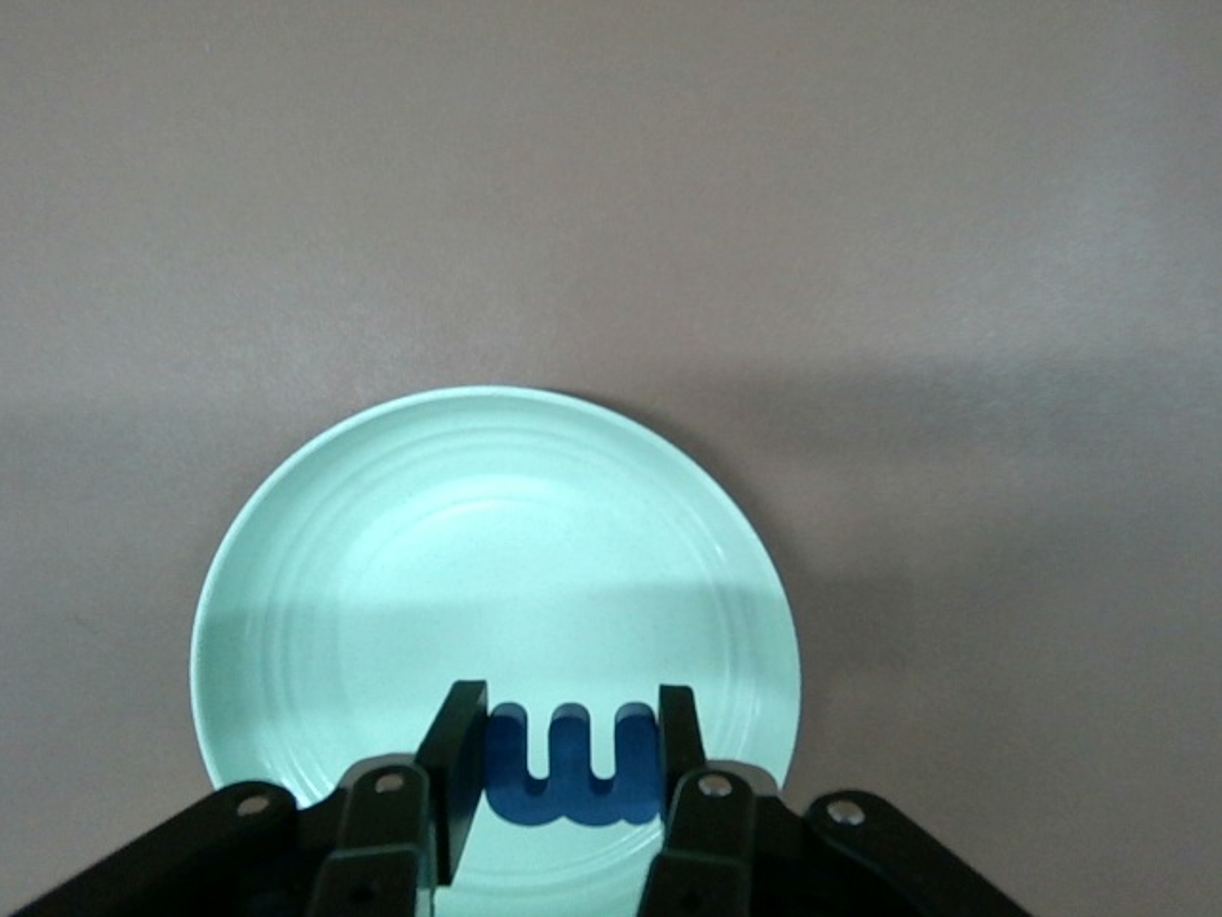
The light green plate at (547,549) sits 26 centimetres from the camera.
